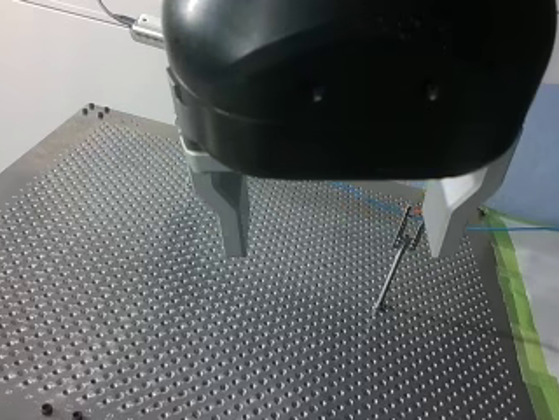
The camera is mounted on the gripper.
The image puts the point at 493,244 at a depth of 95.3 cm.
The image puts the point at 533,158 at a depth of 125.8 cm.
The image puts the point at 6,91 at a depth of 155.3 cm.
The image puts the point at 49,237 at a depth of 72.1 cm.
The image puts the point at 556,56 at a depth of 149.2 cm.
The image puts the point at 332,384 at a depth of 60.8 cm.
